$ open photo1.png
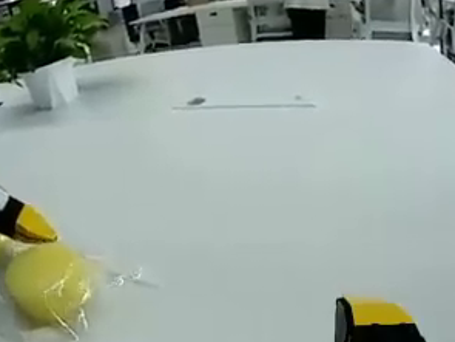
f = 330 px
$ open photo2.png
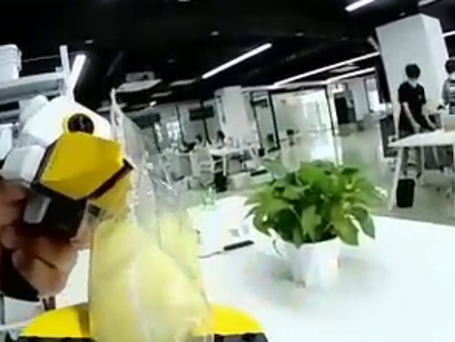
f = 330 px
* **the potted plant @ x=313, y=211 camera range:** 72.6 centimeters
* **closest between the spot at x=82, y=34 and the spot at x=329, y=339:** the spot at x=329, y=339
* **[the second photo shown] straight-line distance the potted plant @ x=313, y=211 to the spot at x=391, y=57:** 537.4 centimeters
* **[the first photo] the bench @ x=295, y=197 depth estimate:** 37.2 centimeters
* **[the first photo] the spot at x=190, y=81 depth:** 80.6 centimeters
